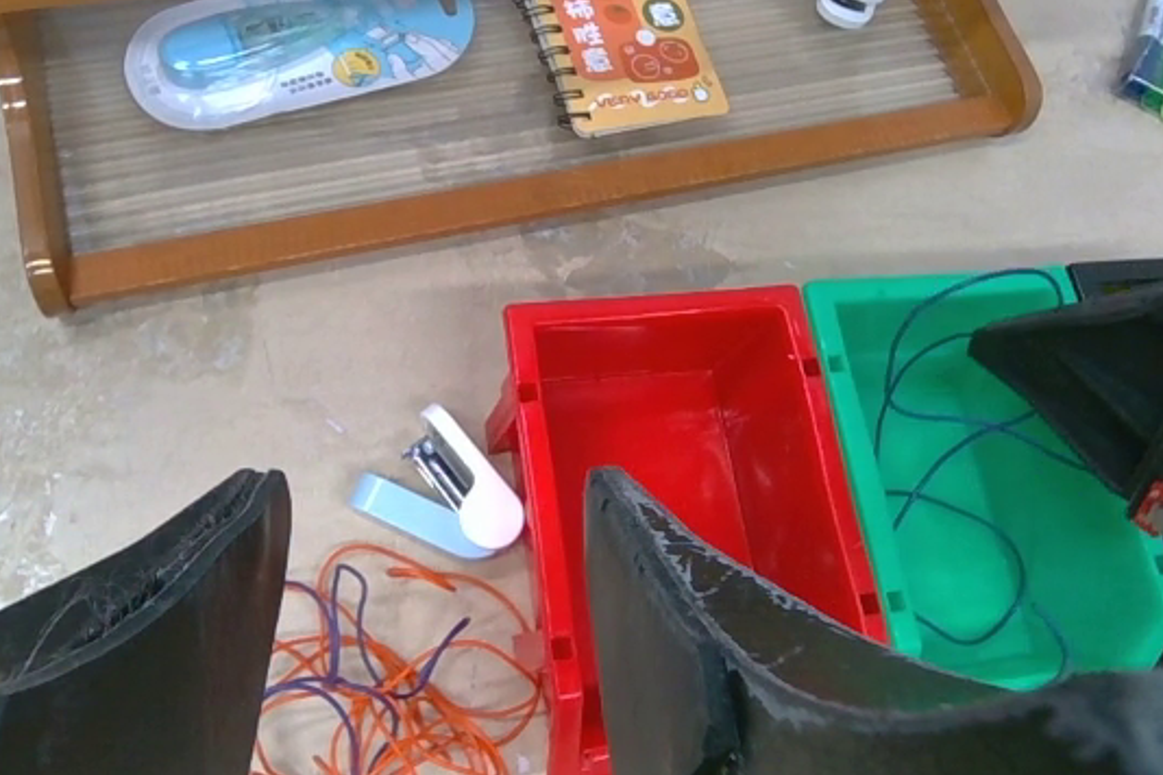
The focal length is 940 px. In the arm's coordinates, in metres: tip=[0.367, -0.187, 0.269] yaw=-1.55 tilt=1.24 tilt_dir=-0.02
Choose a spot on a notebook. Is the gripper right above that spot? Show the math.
Notebook: at (606, 7)
Going straight down, the gripper lands at: (378, 635)
Offset right in the image ≈ 0.097 m
Offset up in the image ≈ 0.297 m
Image right, in the arm's axes = (cos(yaw), sin(yaw)) = (cos(-1.55), sin(-1.55)) = (0.021, -1.000)
Image up, in the arm's axes = (-sin(yaw), cos(yaw)) = (1.000, 0.021)
Move = offset right × image right + offset up × image up = 0.097 × (0.021, -1.000) + 0.297 × (1.000, 0.021) = (0.299, -0.091) m
New position = tip + move = (0.367, -0.187) + (0.299, -0.091) = (0.666, -0.278) m
Distance to move = √(0.299² + (-0.091)²) = 0.313 m
Lined up (within 0.02 m)? 0.313 ≥ 0.02, so no
